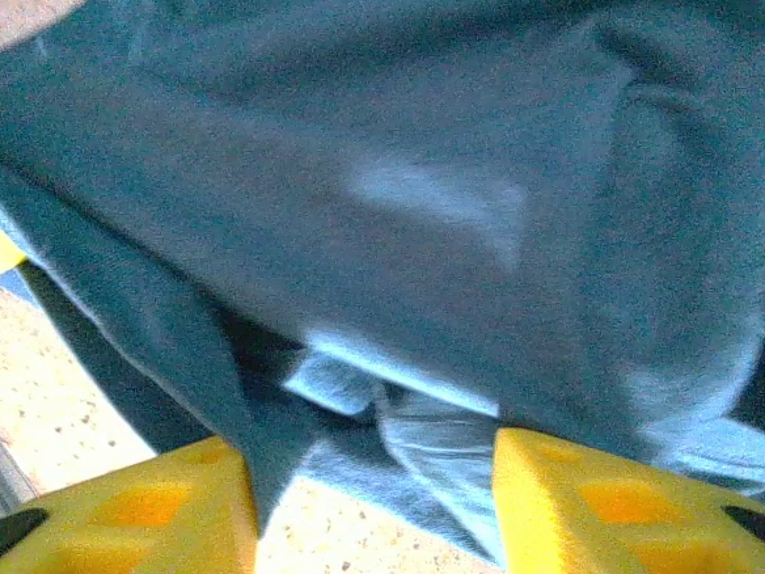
Q: How far left/right, up/down and in/out from the fingertips is the fabric at pixel (187, 160)?
(A) left by 3.9 centimetres, down by 4.5 centimetres and forward by 3.4 centimetres
(B) left by 3.9 centimetres, up by 4.5 centimetres and forward by 3.4 centimetres
(C) right by 3.9 centimetres, up by 4.5 centimetres and forward by 3.4 centimetres
(D) right by 3.9 centimetres, down by 4.5 centimetres and forward by 3.4 centimetres
A: B
